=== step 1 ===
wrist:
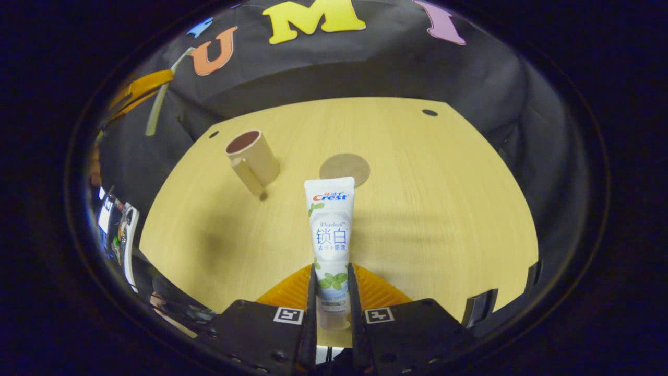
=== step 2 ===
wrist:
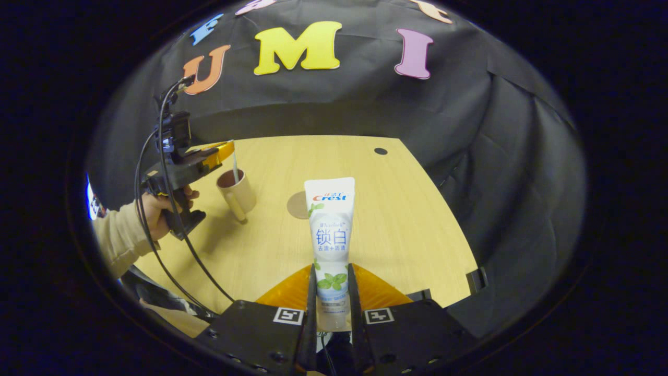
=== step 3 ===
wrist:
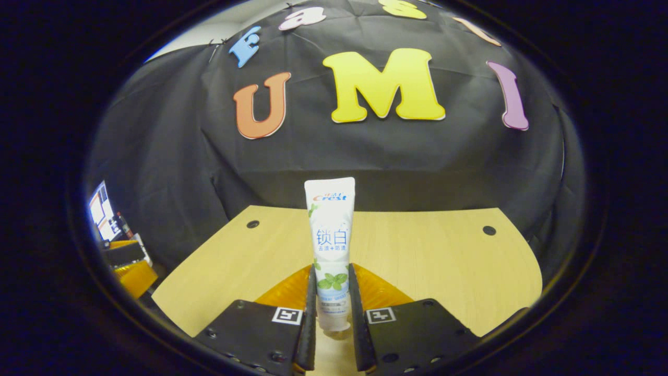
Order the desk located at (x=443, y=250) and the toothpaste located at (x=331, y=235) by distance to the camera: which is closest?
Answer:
The toothpaste sits closer.
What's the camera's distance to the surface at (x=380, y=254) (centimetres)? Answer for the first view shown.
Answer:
Approximately 20.0 centimeters.
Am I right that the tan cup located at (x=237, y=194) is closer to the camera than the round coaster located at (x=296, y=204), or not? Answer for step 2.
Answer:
Yes
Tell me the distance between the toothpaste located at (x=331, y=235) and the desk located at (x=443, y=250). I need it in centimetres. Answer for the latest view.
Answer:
Just about 38.3 centimeters.
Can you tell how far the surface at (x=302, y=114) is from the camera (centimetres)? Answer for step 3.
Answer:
Looks like 52.8 centimeters.
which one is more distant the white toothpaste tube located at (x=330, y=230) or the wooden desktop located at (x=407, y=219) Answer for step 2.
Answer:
the wooden desktop
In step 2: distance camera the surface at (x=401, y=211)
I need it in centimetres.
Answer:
The depth is 40.1 centimeters.
